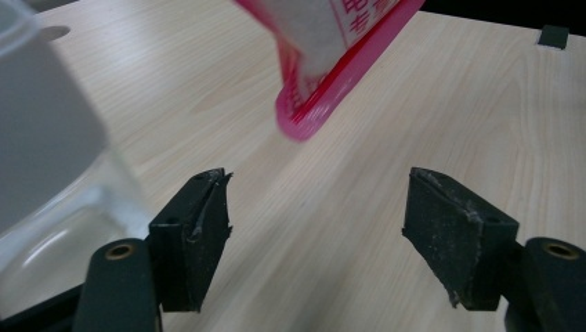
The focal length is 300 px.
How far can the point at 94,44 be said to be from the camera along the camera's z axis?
31.2 cm

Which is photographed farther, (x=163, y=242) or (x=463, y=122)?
(x=463, y=122)

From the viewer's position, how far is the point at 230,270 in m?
0.135

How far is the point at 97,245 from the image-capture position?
0.479 feet

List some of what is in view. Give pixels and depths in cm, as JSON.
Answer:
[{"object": "jar", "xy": [49, 145], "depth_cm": 7.5}]

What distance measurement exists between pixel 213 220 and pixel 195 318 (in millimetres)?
60

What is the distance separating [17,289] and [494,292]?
7.13 inches

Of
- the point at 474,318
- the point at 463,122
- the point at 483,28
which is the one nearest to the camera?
the point at 474,318

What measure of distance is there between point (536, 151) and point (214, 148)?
0.197 meters

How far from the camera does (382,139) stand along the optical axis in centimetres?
19.1

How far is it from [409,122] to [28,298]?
0.223 metres

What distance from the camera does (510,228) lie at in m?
0.065

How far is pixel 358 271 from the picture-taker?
0.132 m

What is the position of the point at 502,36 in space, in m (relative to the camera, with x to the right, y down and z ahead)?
(0.202, -0.125, 0.288)

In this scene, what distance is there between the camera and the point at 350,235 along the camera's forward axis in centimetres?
14.4

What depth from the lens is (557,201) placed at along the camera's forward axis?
0.504 ft

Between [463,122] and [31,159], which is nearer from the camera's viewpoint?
[31,159]

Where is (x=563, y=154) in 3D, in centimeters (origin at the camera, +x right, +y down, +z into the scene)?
(16.0, -0.7, 17.6)
